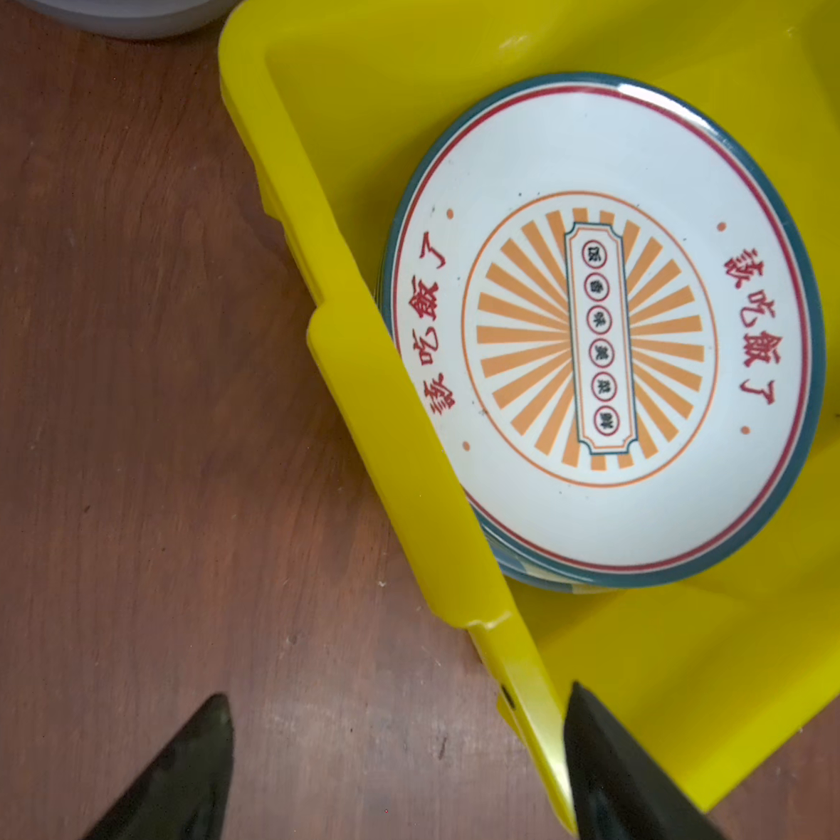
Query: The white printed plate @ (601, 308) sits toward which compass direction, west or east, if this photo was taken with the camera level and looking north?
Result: east
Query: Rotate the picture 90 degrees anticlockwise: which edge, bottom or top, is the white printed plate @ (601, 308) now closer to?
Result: top
